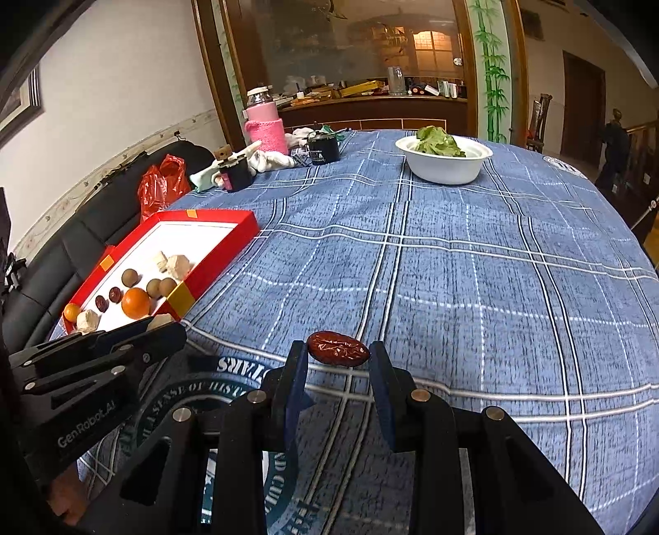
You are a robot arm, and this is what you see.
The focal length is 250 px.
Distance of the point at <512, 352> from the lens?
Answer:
~13.8 cm
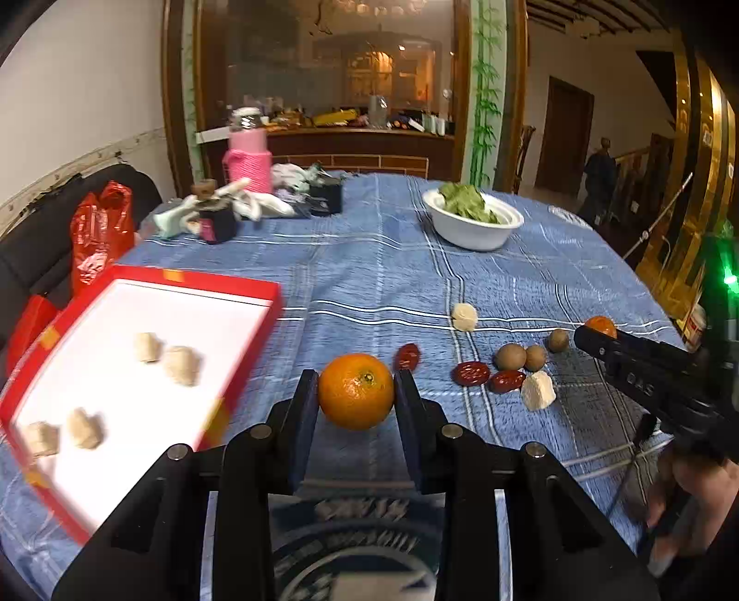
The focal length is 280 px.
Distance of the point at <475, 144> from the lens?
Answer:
~109.3 cm
